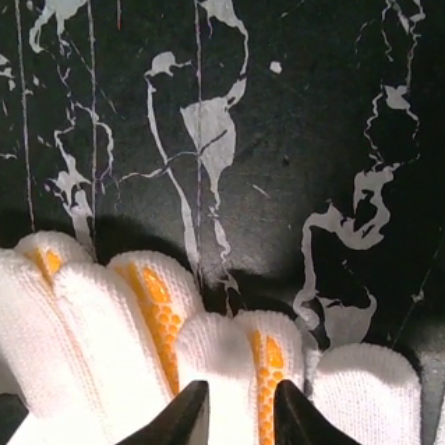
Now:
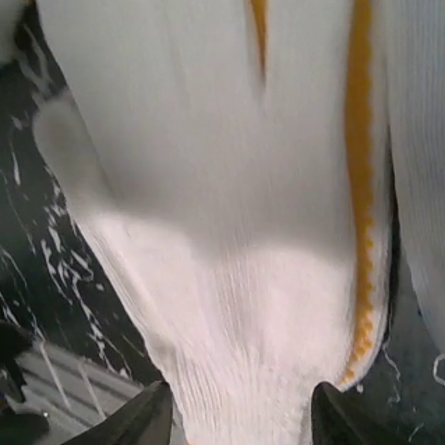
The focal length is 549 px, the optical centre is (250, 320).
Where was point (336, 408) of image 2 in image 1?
on the gripper
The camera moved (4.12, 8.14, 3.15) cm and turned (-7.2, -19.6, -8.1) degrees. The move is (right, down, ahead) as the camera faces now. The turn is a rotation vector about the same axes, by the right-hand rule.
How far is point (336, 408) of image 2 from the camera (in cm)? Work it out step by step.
Match in image 1: it moves with the camera, so can't triangulate
Depth by eye ≈ 11.9 cm
